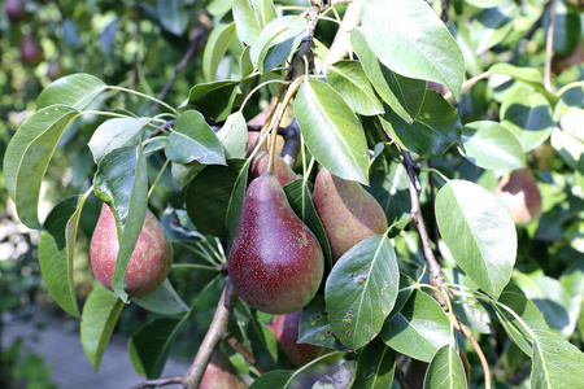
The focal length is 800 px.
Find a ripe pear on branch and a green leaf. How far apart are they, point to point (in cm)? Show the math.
Ripe pear on branch: at (140, 259), depth ≈ 56.4 cm
Green leaf: at (123, 202), depth ≈ 48.6 cm
Offset across the image ≈ 4.2 cm
Depth offset = 56.4 - 48.6 = 7.8 cm
Straight-line distance = sqrt(offset across the image^2 + depth offset^2) = sqrt(4.2^2 + 7.8^2) = 8.9 cm
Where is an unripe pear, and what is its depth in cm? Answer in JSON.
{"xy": [274, 252], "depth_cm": 52.0}
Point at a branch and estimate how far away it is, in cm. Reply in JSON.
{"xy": [423, 232], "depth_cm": 56.3}
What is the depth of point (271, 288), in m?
0.514
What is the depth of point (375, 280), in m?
0.526
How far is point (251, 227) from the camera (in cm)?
53.6
